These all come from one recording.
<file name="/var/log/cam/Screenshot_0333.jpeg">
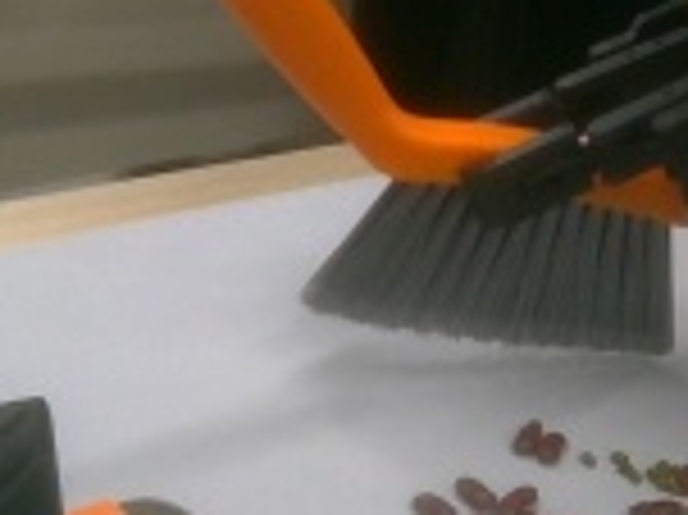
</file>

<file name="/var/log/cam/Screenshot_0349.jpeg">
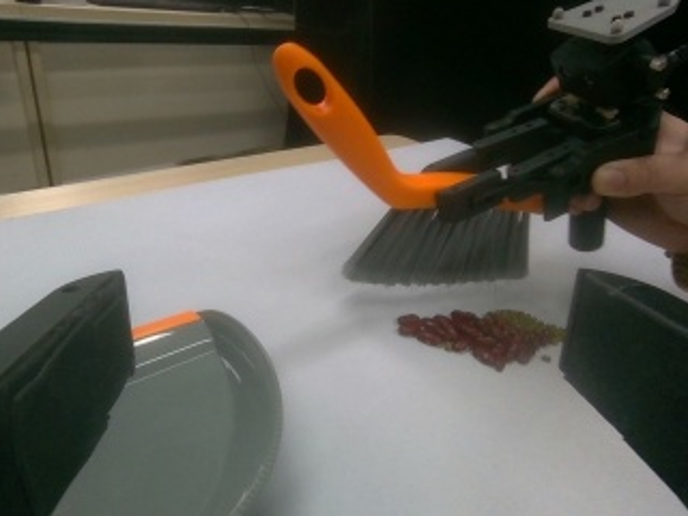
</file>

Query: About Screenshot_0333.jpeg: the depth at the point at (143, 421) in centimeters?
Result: 32.7 centimeters
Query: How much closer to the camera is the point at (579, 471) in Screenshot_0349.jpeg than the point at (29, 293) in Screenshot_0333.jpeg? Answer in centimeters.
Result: 17.3 centimeters
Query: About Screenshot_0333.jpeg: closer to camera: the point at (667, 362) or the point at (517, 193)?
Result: the point at (517, 193)
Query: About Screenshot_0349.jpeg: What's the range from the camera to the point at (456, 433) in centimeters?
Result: 23.7 centimeters
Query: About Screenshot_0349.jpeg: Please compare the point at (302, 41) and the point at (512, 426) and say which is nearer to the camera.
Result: the point at (512, 426)
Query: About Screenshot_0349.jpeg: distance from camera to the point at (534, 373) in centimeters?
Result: 28.6 centimeters
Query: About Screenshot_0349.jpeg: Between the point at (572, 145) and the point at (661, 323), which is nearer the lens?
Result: the point at (661, 323)
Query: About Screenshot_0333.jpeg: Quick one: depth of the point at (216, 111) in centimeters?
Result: 175.7 centimeters
